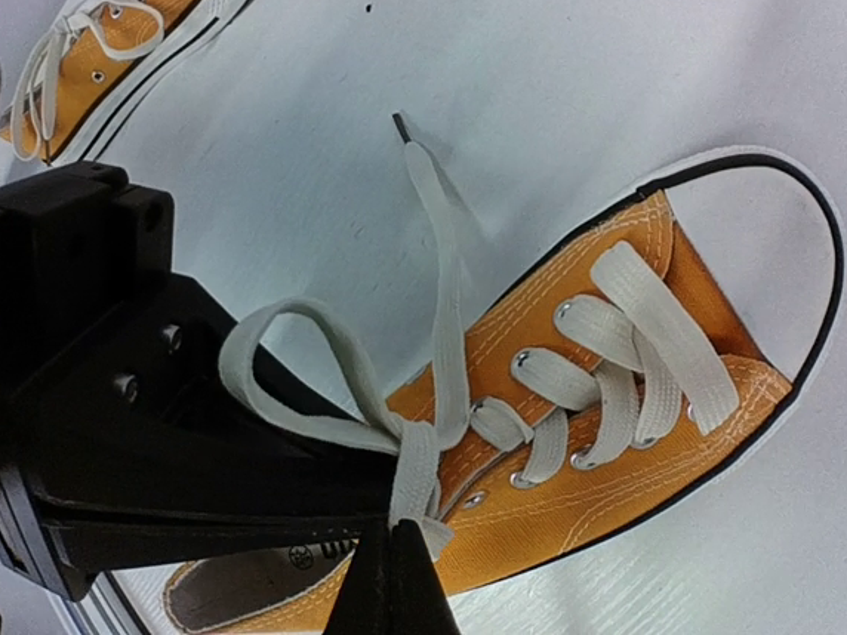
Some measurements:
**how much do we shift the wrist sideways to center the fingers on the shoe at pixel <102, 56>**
To be in line with the shoe at pixel <102, 56>, the fingertips should slide 17.8cm left.

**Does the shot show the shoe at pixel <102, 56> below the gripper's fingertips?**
No.

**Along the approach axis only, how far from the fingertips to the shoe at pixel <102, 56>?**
Only counting the approach direction, the shoe at pixel <102, 56> is forward of the fingertip plane by 22.8cm.

